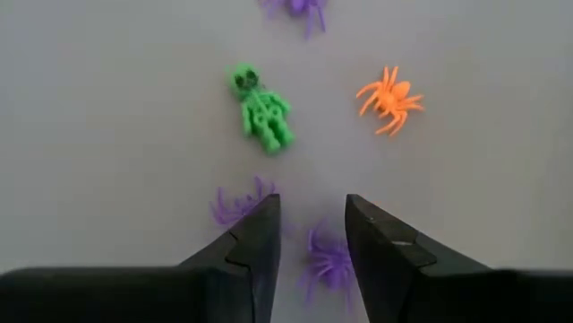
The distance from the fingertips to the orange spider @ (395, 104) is seven centimetres.
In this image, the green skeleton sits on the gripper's left.
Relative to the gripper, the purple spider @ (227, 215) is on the left.
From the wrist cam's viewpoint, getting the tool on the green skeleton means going up.
